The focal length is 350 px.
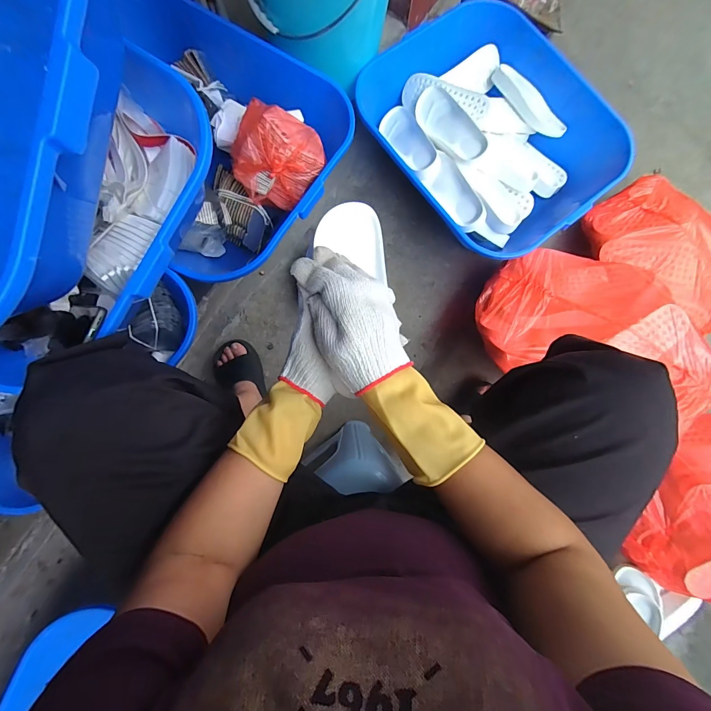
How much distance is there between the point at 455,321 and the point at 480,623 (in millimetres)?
806

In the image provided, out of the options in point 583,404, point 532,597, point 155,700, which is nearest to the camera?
point 155,700

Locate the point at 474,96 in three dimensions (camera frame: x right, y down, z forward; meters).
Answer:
(0.291, -0.633, 0.840)

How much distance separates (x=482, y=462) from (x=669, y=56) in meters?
1.578

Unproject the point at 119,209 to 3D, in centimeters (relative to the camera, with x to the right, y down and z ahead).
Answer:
(-35.5, -21.9, 51.8)

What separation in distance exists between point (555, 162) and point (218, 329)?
102.6 cm

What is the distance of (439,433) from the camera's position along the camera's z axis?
34.6 cm

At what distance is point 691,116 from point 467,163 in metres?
0.822

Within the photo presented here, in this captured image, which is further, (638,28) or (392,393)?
(638,28)

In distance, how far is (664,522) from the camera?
29.78 inches

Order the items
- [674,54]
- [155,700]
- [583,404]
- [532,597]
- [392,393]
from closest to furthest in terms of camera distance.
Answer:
[155,700] < [532,597] < [392,393] < [583,404] < [674,54]

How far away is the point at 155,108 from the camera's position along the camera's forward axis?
570 millimetres

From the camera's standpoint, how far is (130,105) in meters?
0.563

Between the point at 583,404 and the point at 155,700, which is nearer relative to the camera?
the point at 155,700

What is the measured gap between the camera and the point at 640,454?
379 millimetres

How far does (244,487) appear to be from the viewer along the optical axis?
1.167ft

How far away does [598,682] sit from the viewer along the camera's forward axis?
0.664 ft

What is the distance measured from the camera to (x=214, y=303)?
2.914 ft

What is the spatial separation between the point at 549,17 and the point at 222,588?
1650 millimetres

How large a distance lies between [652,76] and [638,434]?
4.415 feet

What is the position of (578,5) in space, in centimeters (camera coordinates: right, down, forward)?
(71.4, -112.2, 109.7)

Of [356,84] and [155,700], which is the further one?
[356,84]

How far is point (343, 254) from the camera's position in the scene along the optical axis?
0.434 meters
